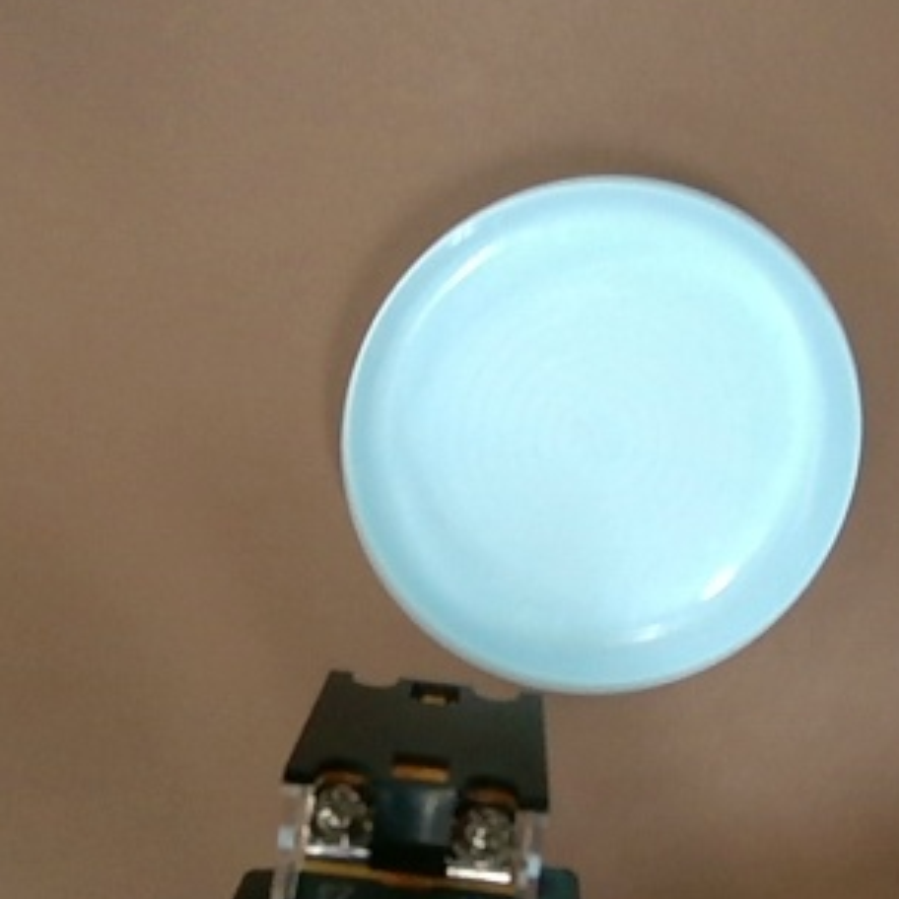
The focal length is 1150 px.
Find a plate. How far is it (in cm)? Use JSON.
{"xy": [601, 412], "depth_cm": 42.4}
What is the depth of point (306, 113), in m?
0.398
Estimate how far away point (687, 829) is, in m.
0.476
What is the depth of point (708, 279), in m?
0.409
